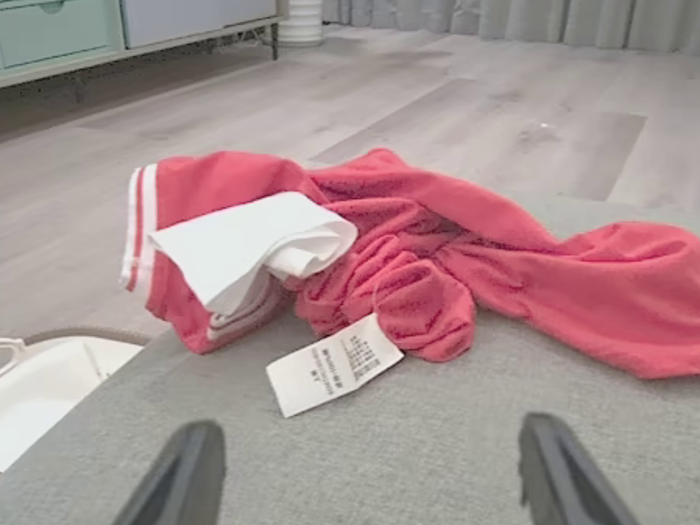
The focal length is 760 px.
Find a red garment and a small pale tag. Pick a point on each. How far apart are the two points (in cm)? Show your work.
Red garment: pixel (627, 292), depth ≈ 33.3 cm
Small pale tag: pixel (315, 374), depth ≈ 32.3 cm
Offset across the image ≈ 14.1 cm
Depth offset = 33.3 − 32.3 = 1.0 cm
Distance = √(offset across the image² + depth offset²) = √(14.1² + 1.0²) = 14.1 cm
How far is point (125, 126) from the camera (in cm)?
215.9
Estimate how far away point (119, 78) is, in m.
2.704
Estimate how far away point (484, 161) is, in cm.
193.9
